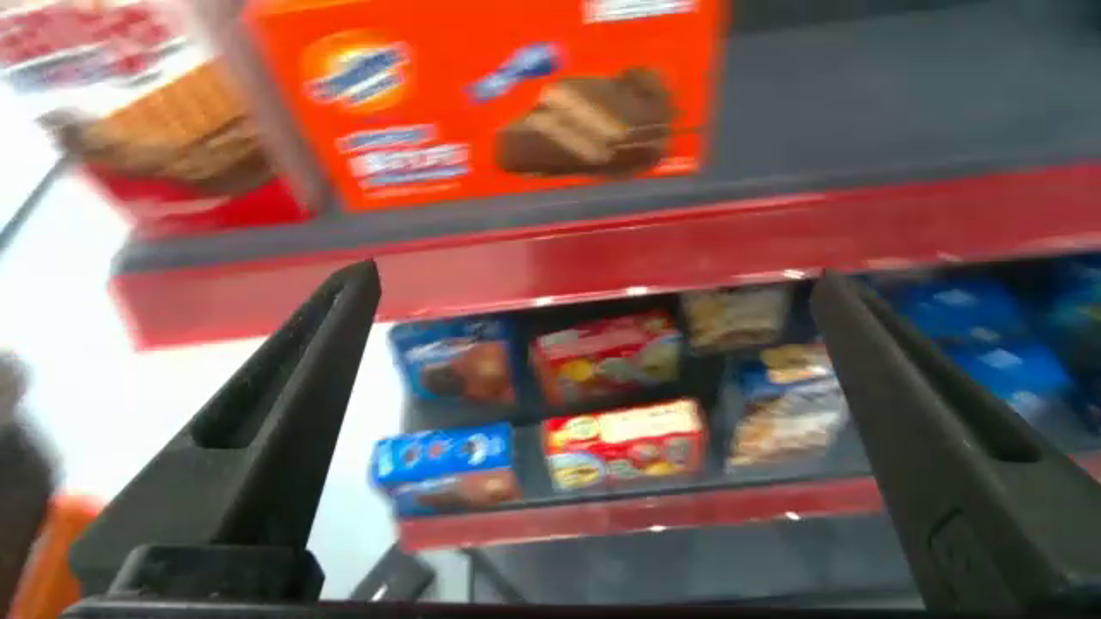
which is nearer, the orange wafer box @ (475, 97) or the red box @ (632, 444)
Tell me briefly.
The orange wafer box is closer.
Could you tell me how long the red box @ (632, 444) is in the real world? Tell me briefly.
It's about 16.1 cm long.
